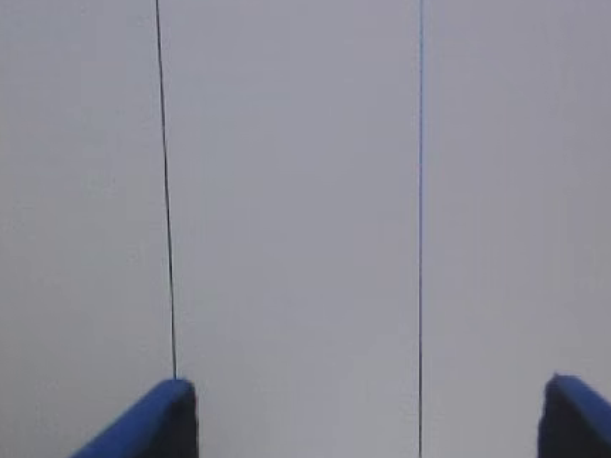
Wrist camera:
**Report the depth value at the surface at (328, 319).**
approximately 1101 millimeters

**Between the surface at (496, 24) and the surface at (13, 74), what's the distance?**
approximately 732 millimeters

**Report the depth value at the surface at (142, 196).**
approximately 1119 millimeters

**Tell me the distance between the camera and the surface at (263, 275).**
approximately 1107 millimeters

